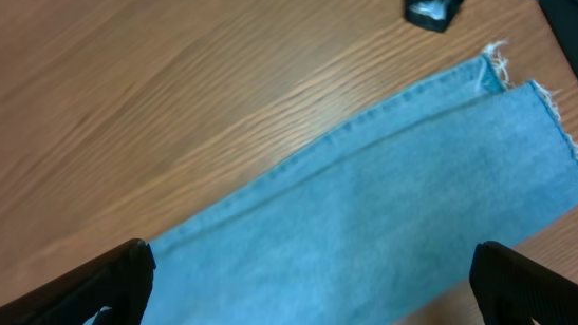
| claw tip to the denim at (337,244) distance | 285 millimeters. |
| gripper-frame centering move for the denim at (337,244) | 26 millimeters to the right, 188 millimeters down. |
